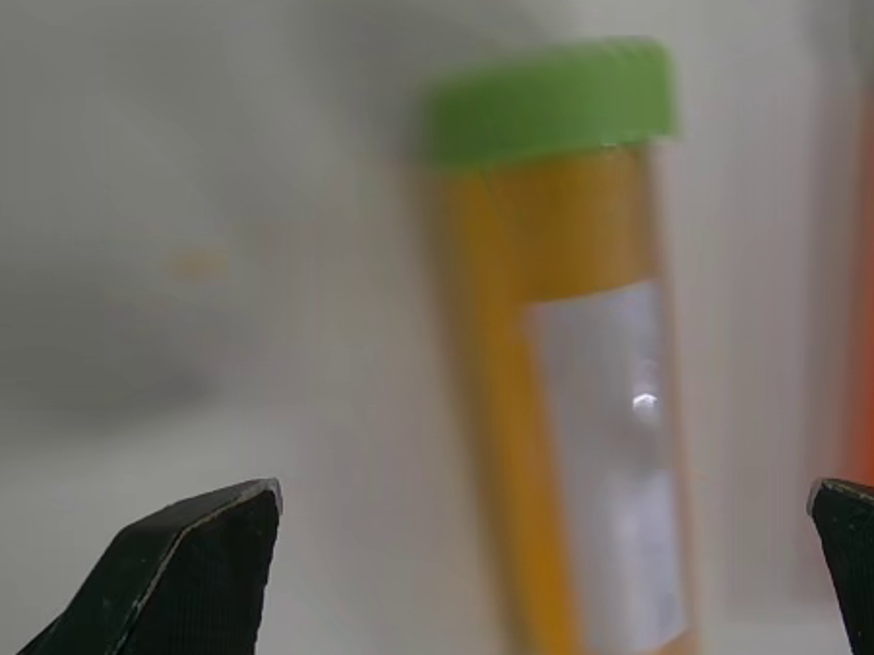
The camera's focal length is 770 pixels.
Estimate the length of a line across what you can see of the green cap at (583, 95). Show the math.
True size: about 3.8 cm
Edges: (428, 121), (671, 82)
Apparent size = sqrt((671 - 428)^2 + (121 - 82)^2) = 246 px
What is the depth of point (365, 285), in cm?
11.8
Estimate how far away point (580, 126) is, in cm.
9.9
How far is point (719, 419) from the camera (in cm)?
14.2
